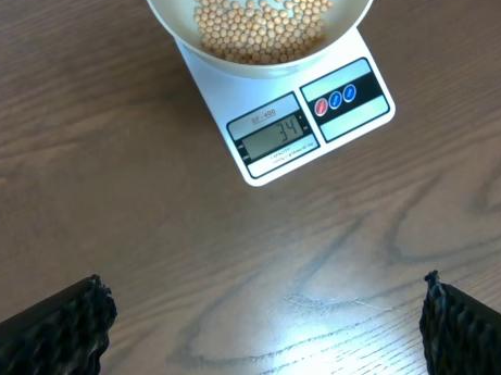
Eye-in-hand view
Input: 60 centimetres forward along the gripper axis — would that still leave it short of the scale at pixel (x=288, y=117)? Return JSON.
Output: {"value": false}
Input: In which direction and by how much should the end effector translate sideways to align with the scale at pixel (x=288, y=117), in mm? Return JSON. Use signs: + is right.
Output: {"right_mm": 15}
